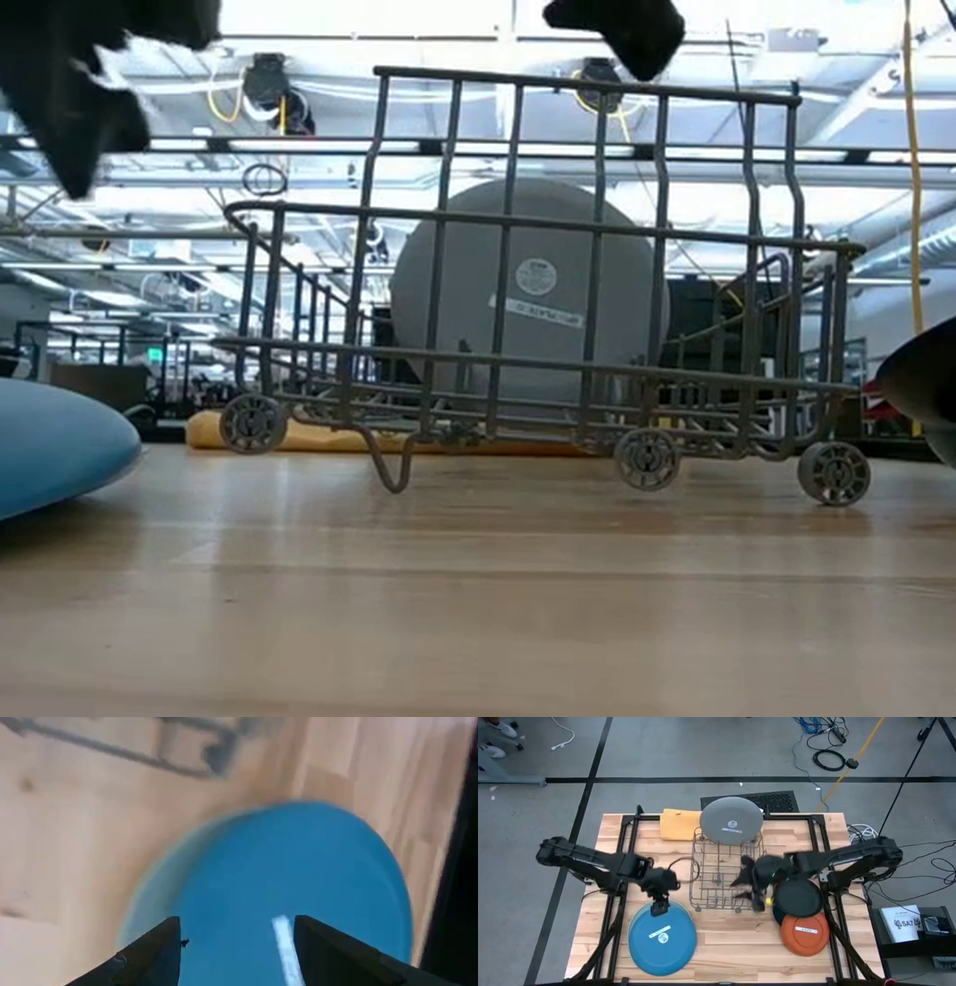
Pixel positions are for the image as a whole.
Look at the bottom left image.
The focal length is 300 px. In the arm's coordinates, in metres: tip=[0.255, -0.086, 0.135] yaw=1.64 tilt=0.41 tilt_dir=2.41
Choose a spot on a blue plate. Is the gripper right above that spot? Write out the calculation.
Blue plate: pixel (309, 878)
Going straight down, the gripper lands at: (182, 899)
Gap right in the image ≈ 0.108 m
Gap up in the image ≈ 0.012 m
Image right, in the arm's axes = (cos(yaw), sin(yaw)) = (cos(1.64), sin(1.64)) = (-0.069, 0.998)
Image up, in the arm's axes = (-sin(yaw), cos(yaw)) = (-0.998, -0.069)
Move = gap right · image right + gap up · image up = 0.108 · (-0.069, 0.998) + 0.012 · (-0.998, -0.069) = (-0.019, 0.107) m
Goal = tip + move = (0.255, -0.086) + (-0.019, 0.107) = (0.236, 0.021) m
Distance to move = √((-0.019)² + 0.107²) = 0.109 m
Lined up (within 0.02 m)? 0.109 ≥ 0.02, so no
